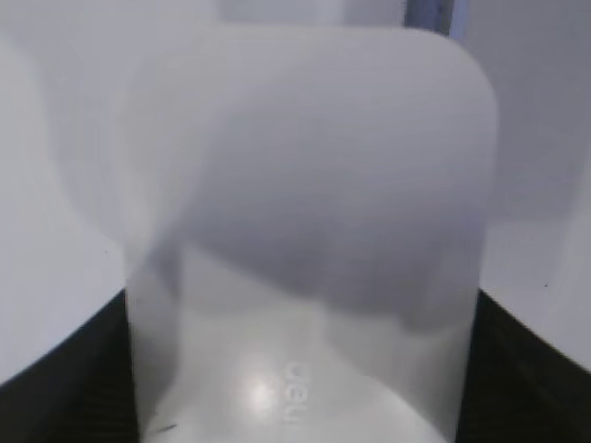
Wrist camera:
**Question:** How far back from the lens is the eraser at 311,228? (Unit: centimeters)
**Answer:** The depth is 9.1 cm.

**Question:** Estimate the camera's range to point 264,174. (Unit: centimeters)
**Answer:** The camera is 8.9 cm from point 264,174.

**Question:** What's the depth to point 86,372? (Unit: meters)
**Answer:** Around 0.082 m.

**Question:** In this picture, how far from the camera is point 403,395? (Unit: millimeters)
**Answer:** 101 mm, roughly.

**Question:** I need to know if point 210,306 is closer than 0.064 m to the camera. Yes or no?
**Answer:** no

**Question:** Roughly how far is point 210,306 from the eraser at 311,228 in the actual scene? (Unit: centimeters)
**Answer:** Close to 2.2 cm.

